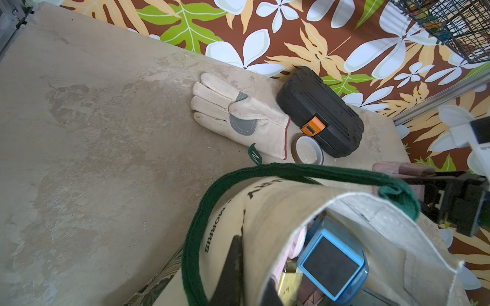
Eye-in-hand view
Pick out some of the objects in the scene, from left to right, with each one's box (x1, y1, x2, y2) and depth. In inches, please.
1. white work glove: [191, 72, 290, 160], 15.1 in
2. black plastic case: [277, 67, 364, 158], 16.9 in
3. tape roll: [291, 135, 324, 165], 17.7 in
4. blue electronic device: [297, 216, 369, 304], 7.2 in

